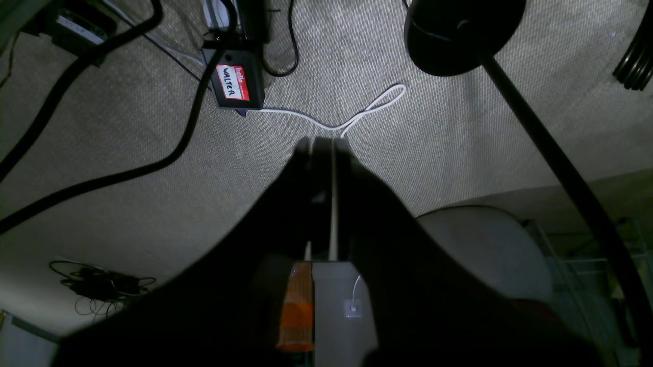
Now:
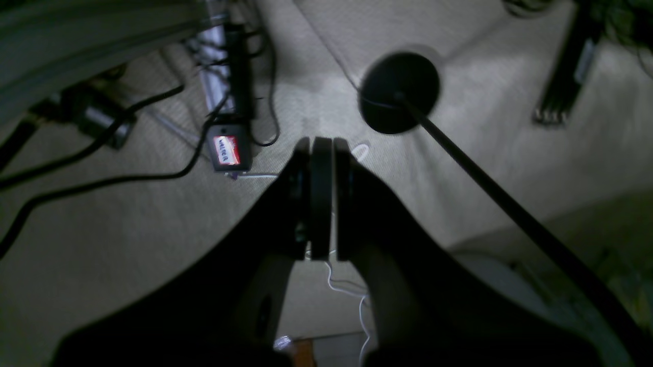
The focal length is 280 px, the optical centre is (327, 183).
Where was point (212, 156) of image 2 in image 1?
[216, 86]
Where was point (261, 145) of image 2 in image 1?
[275, 74]
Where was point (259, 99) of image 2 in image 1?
[275, 11]
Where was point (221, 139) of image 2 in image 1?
[226, 69]
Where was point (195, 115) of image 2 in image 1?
[191, 28]
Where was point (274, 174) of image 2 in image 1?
[289, 112]
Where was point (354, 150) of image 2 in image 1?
[387, 90]
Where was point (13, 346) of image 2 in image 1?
[33, 245]
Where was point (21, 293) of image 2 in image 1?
[28, 204]
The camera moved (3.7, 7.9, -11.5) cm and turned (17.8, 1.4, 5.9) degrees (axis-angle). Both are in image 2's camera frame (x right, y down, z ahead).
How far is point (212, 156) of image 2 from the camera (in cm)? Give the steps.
Same point in image 1: (216, 86)
Lens distortion: small
Without the rotation = (216, 86) rotated by (-17.8, -1.4, -5.9) degrees = (209, 188)
Shift in y = 188 - 156 = 32 px
Pixels from centre = 188 - 183 = 5 px
Depth = (focal length * move down - pixels from centre * move ahead) / shift = (280 * 7.9 - 5 * (-11.5)) / 32 = (2212 - (-57.5)) / 32 = 2269.5 / 32 = 70.9 cm
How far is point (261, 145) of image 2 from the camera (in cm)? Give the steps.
Same point in image 1: (275, 74)
Lens distortion: small
Without the rotation = (275, 74) rotated by (-17.8, -1.4, -5.9) degrees = (265, 171)
Shift in y = 171 - 145 = 26 px
Pixels from centre = 171 - 183 = -12 px
Depth = (focal length * move down - pixels from centre * move ahead) / shift = (280 * 7.9 - (-12) * (-11.5)) / 26 = (2212 - 138) / 26 = 2074 / 26 = 79.8 cm
